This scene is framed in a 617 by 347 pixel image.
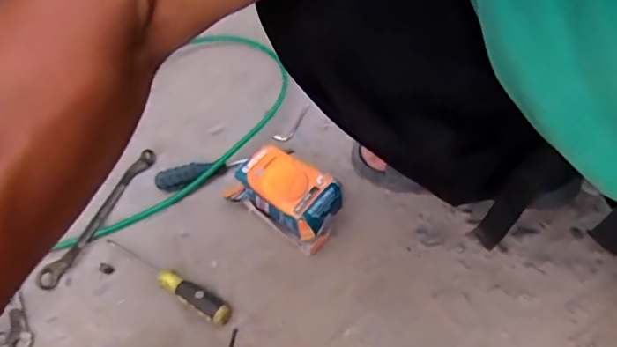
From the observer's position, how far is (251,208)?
25.89 inches

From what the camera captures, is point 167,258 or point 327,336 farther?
point 167,258

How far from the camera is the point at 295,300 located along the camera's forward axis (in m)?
0.61

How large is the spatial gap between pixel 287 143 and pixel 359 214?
6.15 inches

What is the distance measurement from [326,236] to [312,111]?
8.27 inches

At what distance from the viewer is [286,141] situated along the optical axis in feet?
2.44

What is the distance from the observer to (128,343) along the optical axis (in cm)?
60.5

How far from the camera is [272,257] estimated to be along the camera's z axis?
2.081 ft

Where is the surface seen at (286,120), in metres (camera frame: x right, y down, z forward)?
(-0.033, -0.078, 0.747)

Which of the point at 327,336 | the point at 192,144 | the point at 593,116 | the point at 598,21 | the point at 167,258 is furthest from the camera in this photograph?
the point at 192,144

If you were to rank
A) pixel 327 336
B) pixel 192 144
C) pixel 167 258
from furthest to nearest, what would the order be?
pixel 192 144, pixel 167 258, pixel 327 336

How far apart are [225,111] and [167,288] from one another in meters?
0.29

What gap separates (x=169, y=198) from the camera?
694 millimetres

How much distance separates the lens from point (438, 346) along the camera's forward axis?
1.898 feet

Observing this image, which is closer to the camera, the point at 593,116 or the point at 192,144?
the point at 593,116

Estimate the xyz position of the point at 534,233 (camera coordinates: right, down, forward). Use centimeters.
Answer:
(28.8, 7.7, 64.8)

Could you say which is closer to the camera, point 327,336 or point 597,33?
point 597,33

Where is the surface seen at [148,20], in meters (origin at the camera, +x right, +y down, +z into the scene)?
(-0.077, -0.074, 0.246)

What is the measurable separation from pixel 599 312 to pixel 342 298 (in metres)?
0.29

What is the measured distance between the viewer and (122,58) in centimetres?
24.2

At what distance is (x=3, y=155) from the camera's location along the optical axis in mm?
198

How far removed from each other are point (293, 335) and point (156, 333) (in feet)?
0.55

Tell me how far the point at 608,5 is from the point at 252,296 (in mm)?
486
